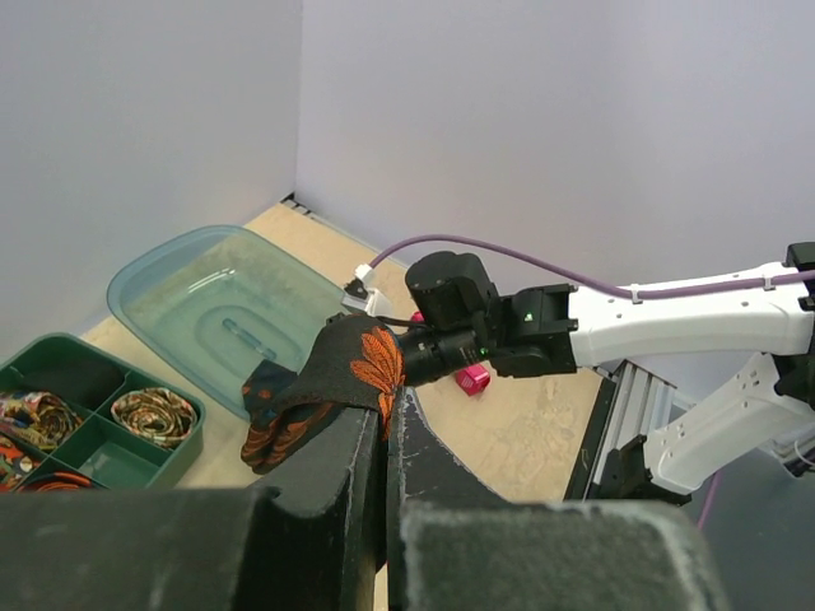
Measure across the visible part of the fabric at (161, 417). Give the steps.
Real size: about 9.1 cm
Opposite edges: (121, 397), (190, 431)
Size in pixels = sqrt((190 - 121)^2 + (431 - 397)^2) = 77 px
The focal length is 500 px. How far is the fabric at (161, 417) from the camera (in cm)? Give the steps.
Depth = focal length * real size / size in pixels = 500 * 9.1 / 77 = 59.1 cm
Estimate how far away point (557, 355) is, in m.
0.46
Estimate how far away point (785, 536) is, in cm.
72.3
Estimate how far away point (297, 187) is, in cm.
103.9
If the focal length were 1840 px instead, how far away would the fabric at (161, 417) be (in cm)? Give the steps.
Depth = focal length * real size / size in pixels = 1840 * 9.1 / 77 = 217.5 cm
